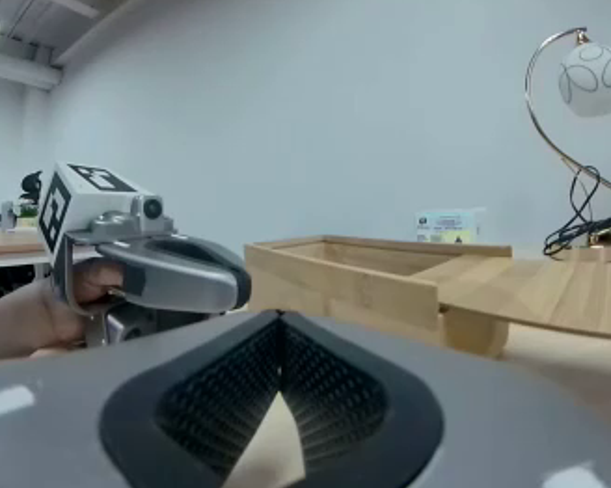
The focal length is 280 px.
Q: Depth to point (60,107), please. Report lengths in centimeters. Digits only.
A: 197.8
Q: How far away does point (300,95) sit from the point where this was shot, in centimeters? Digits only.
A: 104.1
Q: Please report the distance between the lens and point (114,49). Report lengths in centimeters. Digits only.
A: 151.9
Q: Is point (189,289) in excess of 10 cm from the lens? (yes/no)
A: yes
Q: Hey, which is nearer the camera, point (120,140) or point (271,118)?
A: point (271,118)
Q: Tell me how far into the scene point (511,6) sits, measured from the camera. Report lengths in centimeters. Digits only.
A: 65.7
